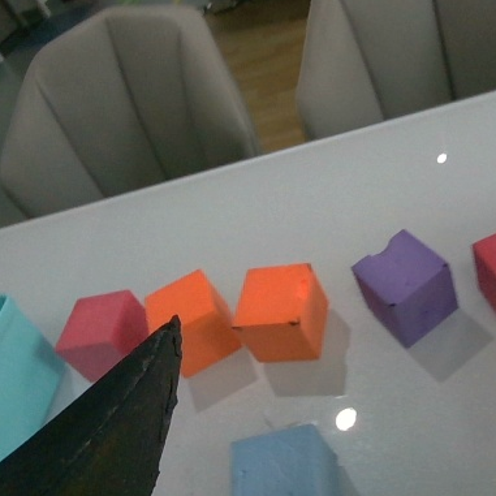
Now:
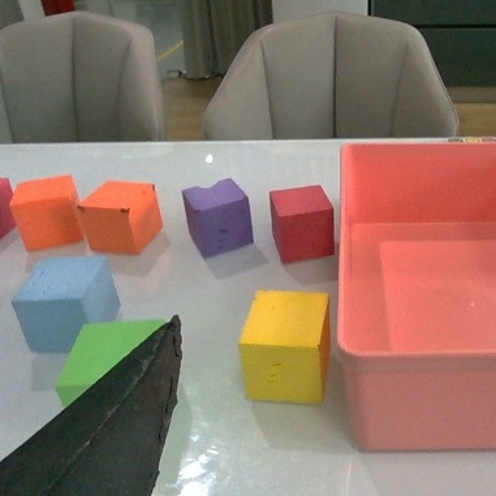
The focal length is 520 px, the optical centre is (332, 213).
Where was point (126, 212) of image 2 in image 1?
[297, 325]
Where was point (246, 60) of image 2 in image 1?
[323, 14]
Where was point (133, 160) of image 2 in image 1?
[243, 193]
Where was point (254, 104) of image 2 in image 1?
[349, 68]
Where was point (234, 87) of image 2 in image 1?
[322, 55]
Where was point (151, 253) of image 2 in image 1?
[333, 350]
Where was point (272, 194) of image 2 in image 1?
[478, 247]
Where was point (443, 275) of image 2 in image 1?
out of view
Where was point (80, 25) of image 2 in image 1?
[115, 26]
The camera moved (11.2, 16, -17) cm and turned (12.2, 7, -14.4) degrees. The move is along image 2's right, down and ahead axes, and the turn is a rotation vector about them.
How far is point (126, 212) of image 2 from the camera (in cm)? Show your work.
Match in image 1: (297, 325)
Lens distortion: small
Without the rotation = (297, 325) rotated by (-12.2, -7, 14.4) degrees = (184, 429)
Disparity in y = 429 − 212 = 217 px
Pixels from centre = 429 − 213 = 216 px
Depth = (focal length × move down − pixels from centre × move ahead) / disparity = (520 × 16 − 216 × (-17)) / 217 = (8320 − (-3672)) / 217 = 11992 / 217 = 55.3 cm
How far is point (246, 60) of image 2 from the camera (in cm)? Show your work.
Match in image 1: (323, 14)
Lens distortion: small
Without the rotation = (323, 14) rotated by (-12.2, -7, 14.4) degrees = (296, 128)
Disparity in y = 128 − 60 = 68 px
Pixels from centre = 128 − 213 = -85 px
Depth = (focal length × move down − pixels from centre × move ahead) / disparity = (520 × 16 − (-85) × (-17)) / 68 = (8320 − 1445) / 68 = 6875 / 68 = 101.1 cm
